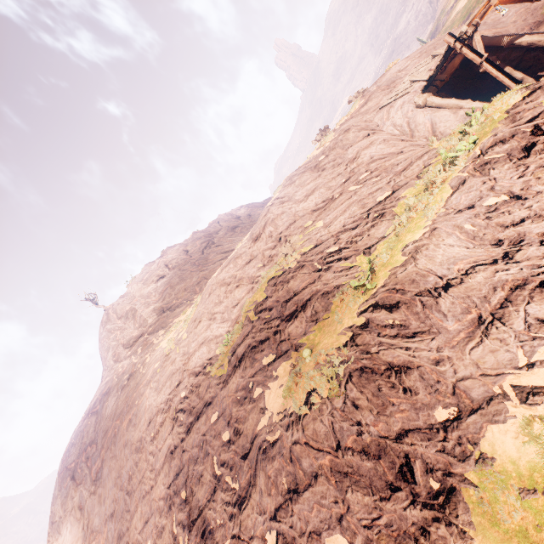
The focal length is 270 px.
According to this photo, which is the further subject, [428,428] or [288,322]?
[288,322]

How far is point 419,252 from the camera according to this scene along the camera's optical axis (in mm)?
5816

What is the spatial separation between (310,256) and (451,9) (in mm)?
79794

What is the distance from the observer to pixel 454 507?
361 cm

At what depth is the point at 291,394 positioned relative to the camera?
20.1 feet

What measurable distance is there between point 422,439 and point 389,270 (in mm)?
3274

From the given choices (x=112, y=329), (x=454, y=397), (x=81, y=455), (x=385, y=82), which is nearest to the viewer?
(x=454, y=397)

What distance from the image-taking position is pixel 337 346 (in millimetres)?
5965

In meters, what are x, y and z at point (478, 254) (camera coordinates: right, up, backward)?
(3.95, 0.33, -5.21)

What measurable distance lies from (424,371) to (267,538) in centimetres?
445

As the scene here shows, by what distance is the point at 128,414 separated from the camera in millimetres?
17219

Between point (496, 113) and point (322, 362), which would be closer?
point (322, 362)

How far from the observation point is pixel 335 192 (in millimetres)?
12477

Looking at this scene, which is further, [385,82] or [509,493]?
[385,82]

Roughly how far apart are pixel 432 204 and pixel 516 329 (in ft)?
11.2

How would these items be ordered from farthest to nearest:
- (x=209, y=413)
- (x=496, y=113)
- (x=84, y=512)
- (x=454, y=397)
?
(x=84, y=512)
(x=209, y=413)
(x=496, y=113)
(x=454, y=397)

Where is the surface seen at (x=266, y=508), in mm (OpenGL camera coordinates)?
(-114, -4875, -5602)

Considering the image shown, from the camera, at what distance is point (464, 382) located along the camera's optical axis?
14.1ft

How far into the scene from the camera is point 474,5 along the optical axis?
3566cm

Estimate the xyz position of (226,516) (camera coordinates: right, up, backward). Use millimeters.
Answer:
(-1115, -5991, -6668)

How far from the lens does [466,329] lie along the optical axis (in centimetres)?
471

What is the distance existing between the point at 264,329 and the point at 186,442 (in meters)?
5.34

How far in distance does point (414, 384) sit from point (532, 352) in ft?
5.61
